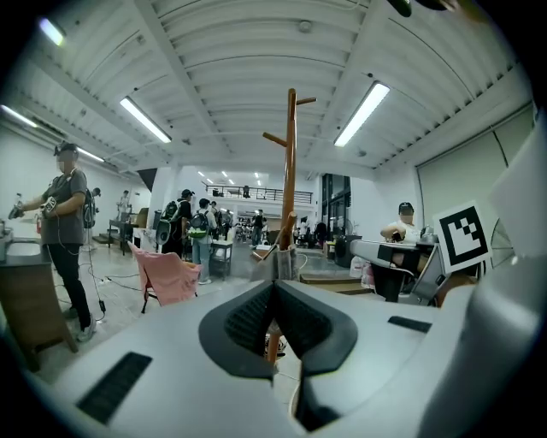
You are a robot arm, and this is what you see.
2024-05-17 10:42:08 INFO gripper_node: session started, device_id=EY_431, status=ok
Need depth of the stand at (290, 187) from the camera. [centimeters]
37
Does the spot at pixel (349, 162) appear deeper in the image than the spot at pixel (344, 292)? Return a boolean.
true
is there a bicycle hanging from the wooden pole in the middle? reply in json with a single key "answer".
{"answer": "no"}
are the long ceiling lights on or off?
switched on
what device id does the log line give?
the device id in the log line is EY_431.
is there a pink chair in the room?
yes, there's a pink chair on the left side of the room.
